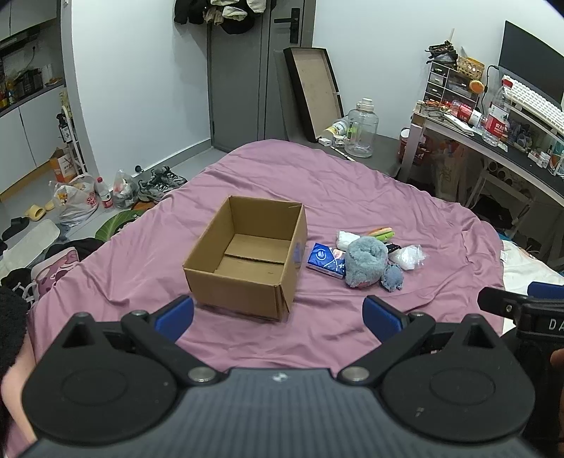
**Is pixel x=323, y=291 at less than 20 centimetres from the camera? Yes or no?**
no

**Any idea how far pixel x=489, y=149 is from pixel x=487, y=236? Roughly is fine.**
25 centimetres

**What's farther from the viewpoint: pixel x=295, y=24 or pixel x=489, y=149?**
pixel x=295, y=24

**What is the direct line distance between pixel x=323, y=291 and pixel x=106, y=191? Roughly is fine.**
132 centimetres

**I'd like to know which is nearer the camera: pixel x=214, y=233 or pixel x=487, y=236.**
pixel x=214, y=233

